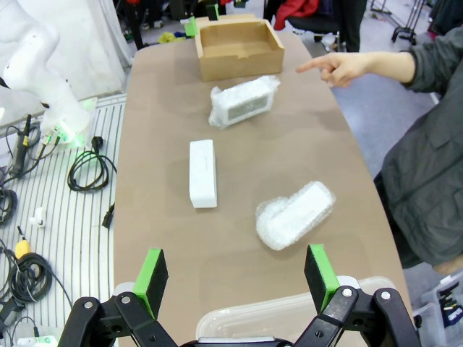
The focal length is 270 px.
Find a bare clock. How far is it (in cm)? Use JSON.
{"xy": [202, 173], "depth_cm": 50.5}
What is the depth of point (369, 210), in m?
0.528
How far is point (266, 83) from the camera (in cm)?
61.4
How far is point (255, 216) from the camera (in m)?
0.529
